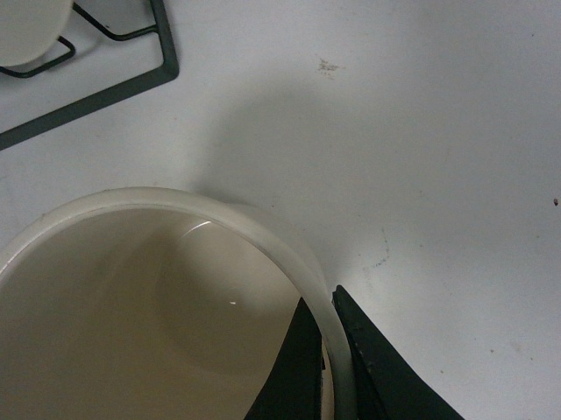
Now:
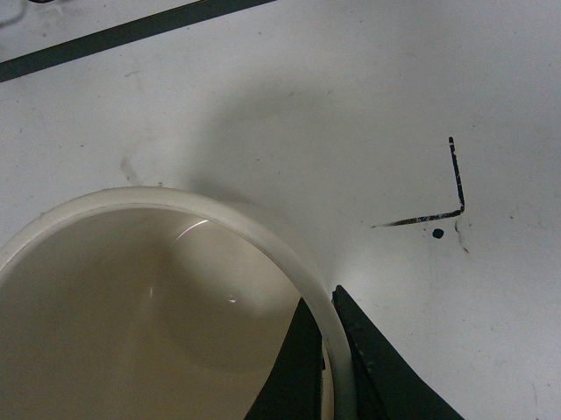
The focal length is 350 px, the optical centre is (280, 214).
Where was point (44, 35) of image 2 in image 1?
out of view
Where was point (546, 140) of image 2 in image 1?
[329, 216]
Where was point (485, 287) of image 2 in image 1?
hidden
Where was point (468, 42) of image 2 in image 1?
[259, 131]
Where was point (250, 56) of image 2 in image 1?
[89, 156]
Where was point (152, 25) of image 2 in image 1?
[10, 135]
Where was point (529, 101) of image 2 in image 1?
[312, 180]
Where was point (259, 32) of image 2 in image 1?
[96, 134]
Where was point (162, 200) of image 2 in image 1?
moved
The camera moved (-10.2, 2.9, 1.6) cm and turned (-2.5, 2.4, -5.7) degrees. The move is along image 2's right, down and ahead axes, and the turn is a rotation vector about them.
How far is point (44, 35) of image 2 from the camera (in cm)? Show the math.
In image 1: out of view, so can't triangulate
Depth: about 20.3 cm
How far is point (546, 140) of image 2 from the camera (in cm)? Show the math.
In image 1: (329, 216)
Lens distortion: small
With the camera's turn undone = (329, 216) rotated by (2.5, -2.4, 5.7) degrees = (314, 205)
Disparity in x = 314 - 546 = -232 px
Pixels from centre = 314 - 280 = 34 px
Depth = (focal length * move right - pixels from centre * move ahead) / disparity = (350 * (-10.2) - 34 * 1.6) / (-232) = (-3570 - 54.4) / (-232) = -3624.4 / (-232) = 15.6 cm
